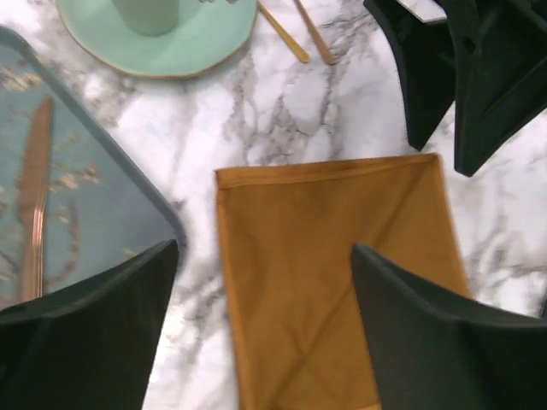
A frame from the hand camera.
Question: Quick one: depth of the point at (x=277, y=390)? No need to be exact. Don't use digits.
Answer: Twenty-nine centimetres.

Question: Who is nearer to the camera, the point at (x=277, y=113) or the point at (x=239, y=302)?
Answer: The point at (x=239, y=302).

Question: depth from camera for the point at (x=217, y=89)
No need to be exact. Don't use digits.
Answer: Thirty-five centimetres.

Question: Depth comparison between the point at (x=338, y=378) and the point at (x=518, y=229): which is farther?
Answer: The point at (x=518, y=229).

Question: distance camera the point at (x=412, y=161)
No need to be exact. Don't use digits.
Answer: Thirty-six centimetres.

